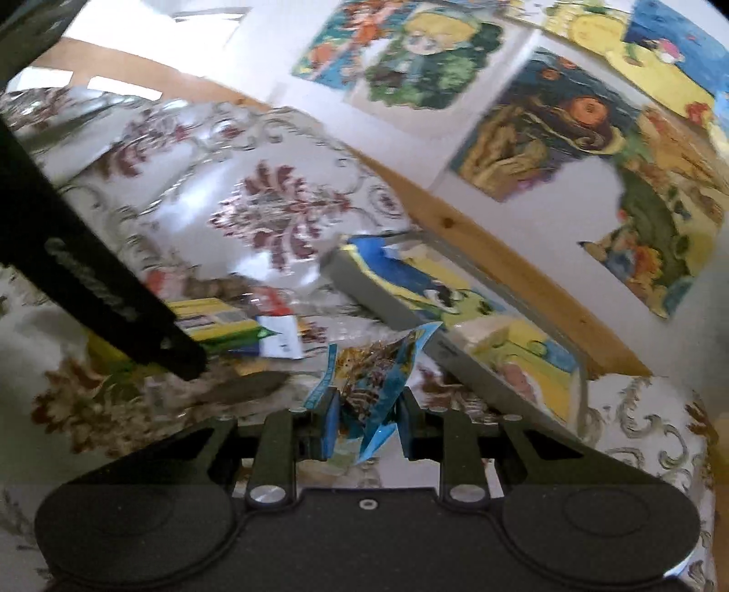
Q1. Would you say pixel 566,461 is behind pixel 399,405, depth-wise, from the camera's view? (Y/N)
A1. N

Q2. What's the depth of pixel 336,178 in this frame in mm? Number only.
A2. 471

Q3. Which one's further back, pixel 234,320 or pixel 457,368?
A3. pixel 457,368

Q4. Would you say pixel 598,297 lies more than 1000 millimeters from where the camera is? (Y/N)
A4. N

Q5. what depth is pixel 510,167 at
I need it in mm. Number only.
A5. 554

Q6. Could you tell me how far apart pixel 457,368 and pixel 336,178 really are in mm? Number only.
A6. 319

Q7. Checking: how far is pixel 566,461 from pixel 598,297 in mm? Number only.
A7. 585

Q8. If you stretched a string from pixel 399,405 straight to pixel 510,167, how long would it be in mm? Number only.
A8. 586

